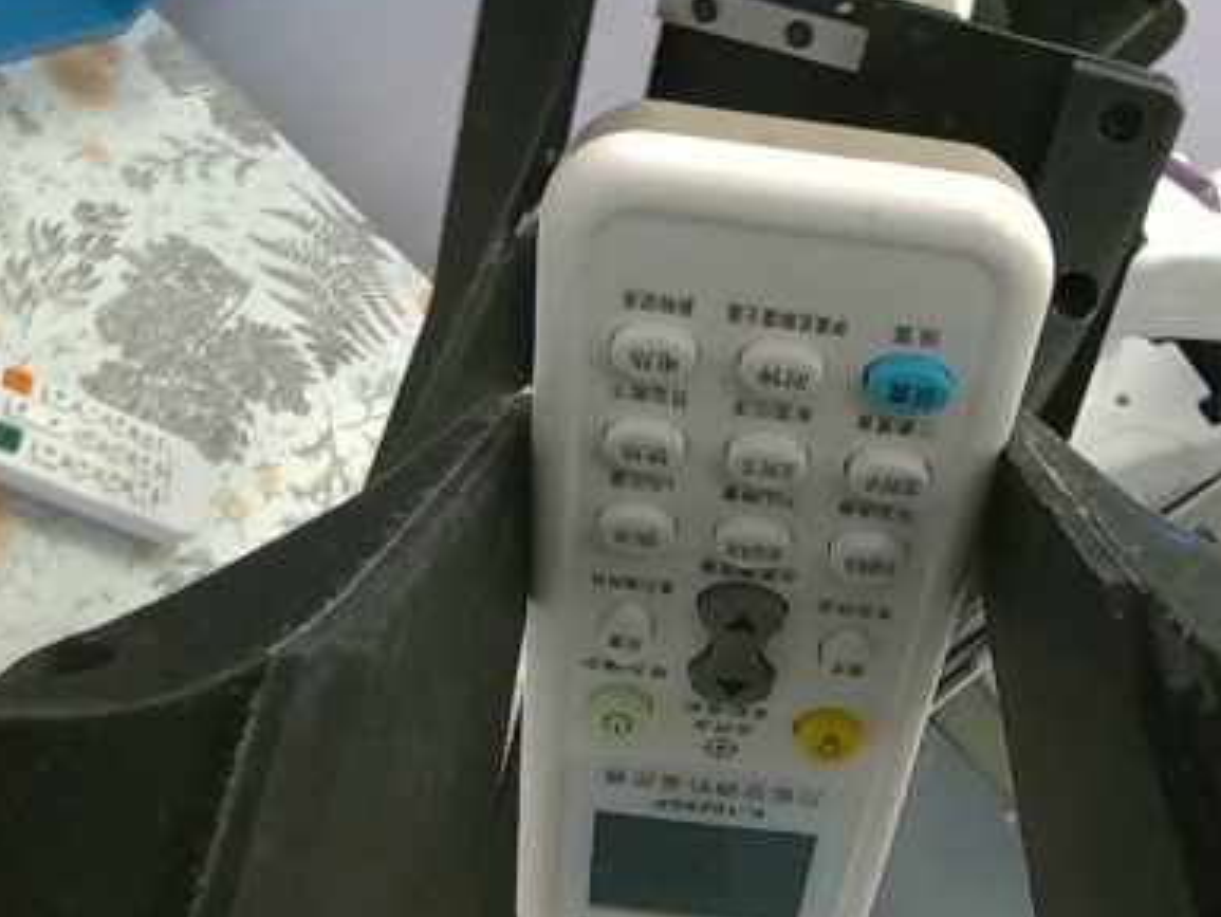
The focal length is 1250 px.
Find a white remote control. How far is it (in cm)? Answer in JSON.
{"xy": [788, 309], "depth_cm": 11.9}
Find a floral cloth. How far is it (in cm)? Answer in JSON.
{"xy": [90, 214], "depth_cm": 54.7}
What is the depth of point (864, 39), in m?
0.243
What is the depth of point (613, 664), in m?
0.141
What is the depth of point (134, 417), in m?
0.458
